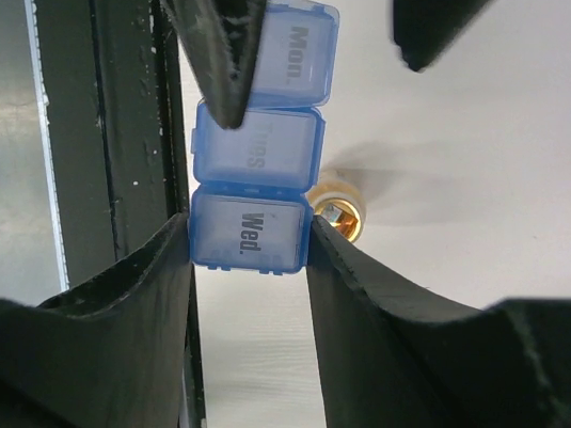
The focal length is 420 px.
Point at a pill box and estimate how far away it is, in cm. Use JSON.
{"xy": [292, 78], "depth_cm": 13.0}
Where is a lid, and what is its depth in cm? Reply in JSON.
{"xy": [244, 231], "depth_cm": 14.0}
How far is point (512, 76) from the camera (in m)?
0.350
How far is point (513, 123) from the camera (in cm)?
35.6
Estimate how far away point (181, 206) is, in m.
0.418
